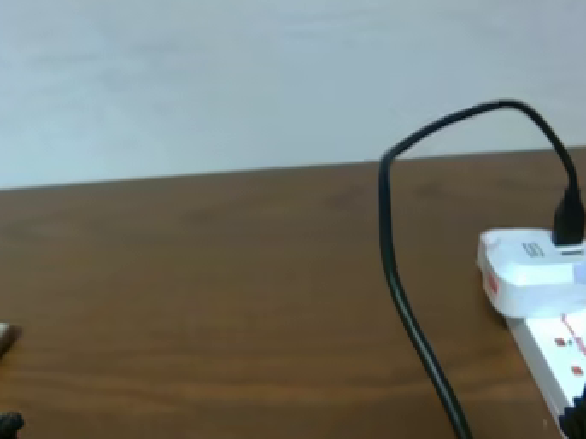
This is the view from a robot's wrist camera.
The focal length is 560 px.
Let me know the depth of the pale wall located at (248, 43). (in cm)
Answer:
roughly 56.6 cm
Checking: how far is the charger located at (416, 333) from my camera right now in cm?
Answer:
roughly 18.6 cm
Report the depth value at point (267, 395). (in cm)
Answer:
roughly 32.9 cm
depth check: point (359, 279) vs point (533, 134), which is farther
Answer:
point (533, 134)
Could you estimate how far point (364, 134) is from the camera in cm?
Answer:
roughly 60.5 cm
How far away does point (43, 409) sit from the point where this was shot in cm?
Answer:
roughly 33.4 cm
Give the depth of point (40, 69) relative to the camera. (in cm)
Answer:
roughly 58.5 cm
